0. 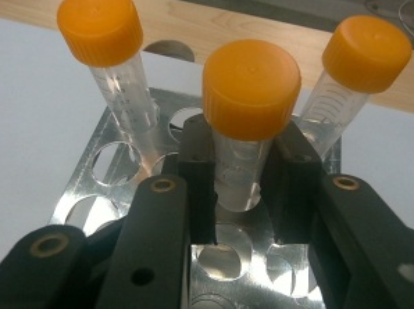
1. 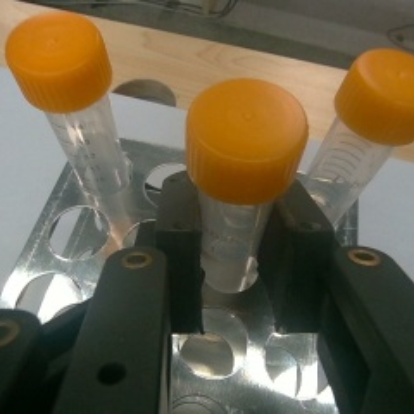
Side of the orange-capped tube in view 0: right.
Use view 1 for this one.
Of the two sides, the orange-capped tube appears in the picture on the right.
